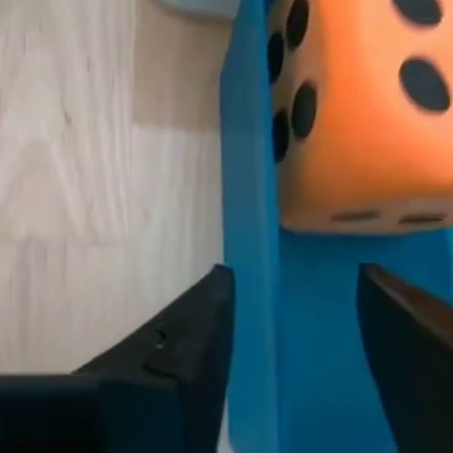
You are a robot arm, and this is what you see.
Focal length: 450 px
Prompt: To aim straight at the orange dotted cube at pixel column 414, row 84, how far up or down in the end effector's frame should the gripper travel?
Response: up by 0.044 metres

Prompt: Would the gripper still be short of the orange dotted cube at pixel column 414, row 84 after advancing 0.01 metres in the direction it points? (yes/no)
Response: yes

